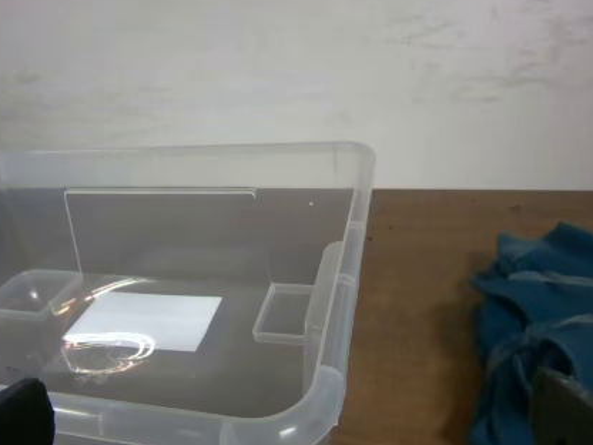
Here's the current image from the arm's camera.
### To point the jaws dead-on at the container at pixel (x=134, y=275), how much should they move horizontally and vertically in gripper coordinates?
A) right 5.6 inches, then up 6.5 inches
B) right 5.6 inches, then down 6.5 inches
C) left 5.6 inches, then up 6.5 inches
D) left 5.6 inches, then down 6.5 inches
D) left 5.6 inches, then down 6.5 inches

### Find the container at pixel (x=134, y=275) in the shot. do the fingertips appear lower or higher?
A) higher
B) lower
B) lower

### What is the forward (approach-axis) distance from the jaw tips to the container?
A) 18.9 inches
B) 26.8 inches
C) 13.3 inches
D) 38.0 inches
C) 13.3 inches

